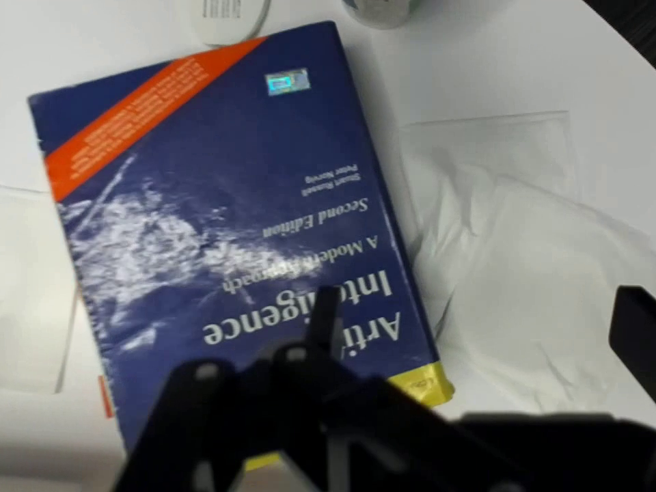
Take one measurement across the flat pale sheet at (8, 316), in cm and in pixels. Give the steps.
Physical size ≈ 12.8 cm
Opposite edges: (8, 186), (8, 389)
Size in the image = 389 - 186 = 203 px
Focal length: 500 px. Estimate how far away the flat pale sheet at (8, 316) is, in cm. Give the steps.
Depth = focal length * physical size / size in the image = 500 * 12.8 / 203 = 31.5 cm
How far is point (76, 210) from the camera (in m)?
0.28
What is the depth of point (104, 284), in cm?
28.2
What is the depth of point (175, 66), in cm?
29.4
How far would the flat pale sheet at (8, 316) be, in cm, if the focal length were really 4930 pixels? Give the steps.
Depth = focal length * physical size / size in the image = 4930 * 12.8 / 203 = 310.9 cm
